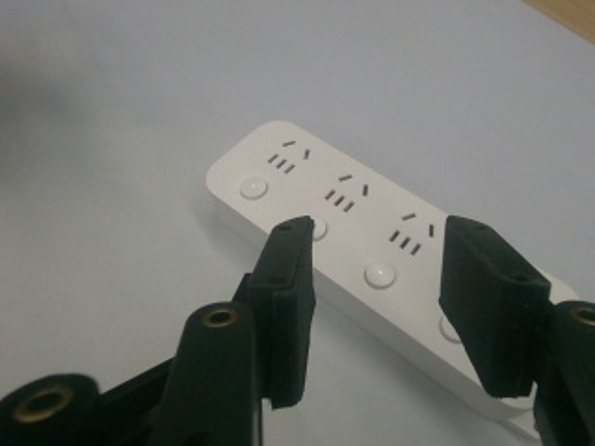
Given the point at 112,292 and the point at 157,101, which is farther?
the point at 157,101

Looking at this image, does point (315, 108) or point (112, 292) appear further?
point (315, 108)

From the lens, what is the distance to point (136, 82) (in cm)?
33.0

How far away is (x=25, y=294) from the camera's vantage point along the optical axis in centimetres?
23.8

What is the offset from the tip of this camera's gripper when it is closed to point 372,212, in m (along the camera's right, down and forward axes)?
(0.021, -0.012, 0.099)

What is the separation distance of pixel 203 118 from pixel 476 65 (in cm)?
22.0

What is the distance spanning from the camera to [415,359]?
19.0cm

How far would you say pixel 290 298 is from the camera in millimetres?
70

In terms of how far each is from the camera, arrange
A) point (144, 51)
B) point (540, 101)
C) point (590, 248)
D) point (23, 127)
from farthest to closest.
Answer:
1. point (144, 51)
2. point (23, 127)
3. point (540, 101)
4. point (590, 248)

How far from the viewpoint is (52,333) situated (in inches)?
8.84

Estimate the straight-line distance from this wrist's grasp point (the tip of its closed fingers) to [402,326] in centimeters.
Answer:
8.3

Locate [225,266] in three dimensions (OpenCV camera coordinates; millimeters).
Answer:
(-40, 25, 238)

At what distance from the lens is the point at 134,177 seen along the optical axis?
0.279 meters

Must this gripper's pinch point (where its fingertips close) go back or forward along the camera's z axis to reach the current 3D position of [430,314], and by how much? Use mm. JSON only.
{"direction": "forward", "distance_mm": 69}

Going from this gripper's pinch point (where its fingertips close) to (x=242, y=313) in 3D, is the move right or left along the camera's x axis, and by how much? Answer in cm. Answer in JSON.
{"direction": "left", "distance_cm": 2.8}

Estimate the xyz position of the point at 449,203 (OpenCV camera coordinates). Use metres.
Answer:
(0.096, -0.012, 0.248)

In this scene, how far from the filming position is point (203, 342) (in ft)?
0.206

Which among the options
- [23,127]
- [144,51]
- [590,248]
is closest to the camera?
[590,248]

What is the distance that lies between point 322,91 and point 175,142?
0.376 feet

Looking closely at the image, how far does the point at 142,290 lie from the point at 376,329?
0.431ft

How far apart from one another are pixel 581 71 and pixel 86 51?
40.8cm

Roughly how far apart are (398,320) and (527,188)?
0.141 m

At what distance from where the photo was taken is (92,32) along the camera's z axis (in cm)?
36.9

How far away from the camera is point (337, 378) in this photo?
0.656 feet

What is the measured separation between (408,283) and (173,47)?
0.287 m

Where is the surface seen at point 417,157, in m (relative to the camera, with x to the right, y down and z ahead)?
(0.082, -0.045, 0.269)
